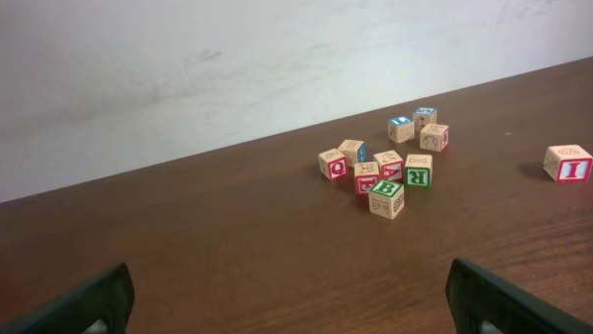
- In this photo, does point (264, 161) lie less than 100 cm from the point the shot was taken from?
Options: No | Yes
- Yes
